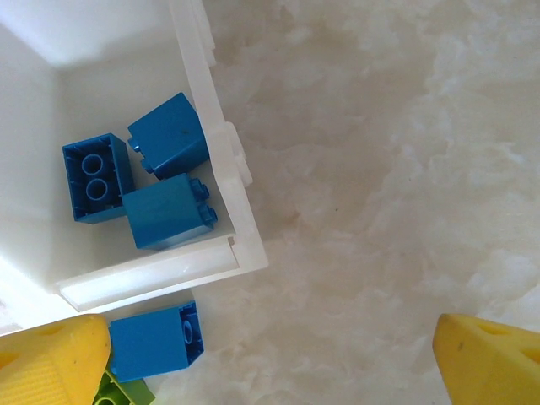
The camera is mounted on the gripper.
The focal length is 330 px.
Operator: Is a right pan the correct fix for the white bin near <87, 67> being off-centre?
A: no B: yes
Robot: A: no
Operator: Laying a cloth over one half of the frame, right or left, which half leaves the blue brick near <167, 135> covered?
A: right B: left
Robot: B: left
Operator: To tow the white bin near <87, 67> toward the nearer side edge of the picture, do you pull it right?
A: yes B: no
Robot: B: no
Operator: A person stands in front of the camera, facing it. Which of their hands, left or right, is farther from the blue brick near <167, 135>?
A: left B: right
Robot: A: left
